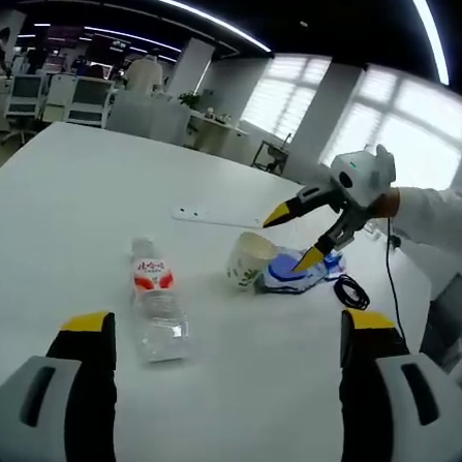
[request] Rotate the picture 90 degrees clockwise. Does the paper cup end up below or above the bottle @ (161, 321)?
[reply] below
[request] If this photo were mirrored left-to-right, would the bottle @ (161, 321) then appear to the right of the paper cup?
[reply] yes
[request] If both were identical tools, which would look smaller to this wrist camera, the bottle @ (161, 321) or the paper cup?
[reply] the paper cup
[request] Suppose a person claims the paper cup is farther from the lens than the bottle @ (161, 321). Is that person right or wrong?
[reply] right
